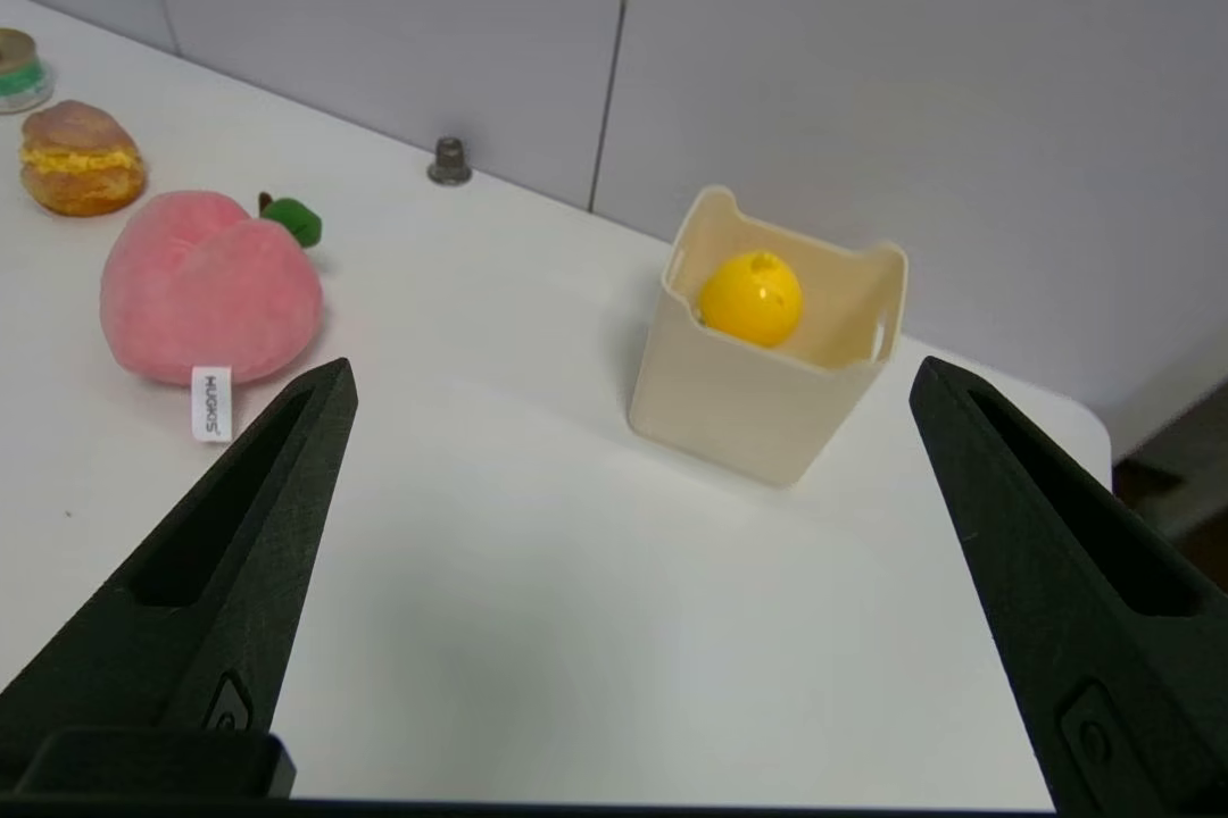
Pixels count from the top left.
the cream-white box at x=743, y=416 measured width (centimeters): 11.3
camera depth of the yellow duck toy at x=752, y=298 (centimeters): 39.1
the pink plush peach at x=210, y=291 range from camera (centimeters): 39.5
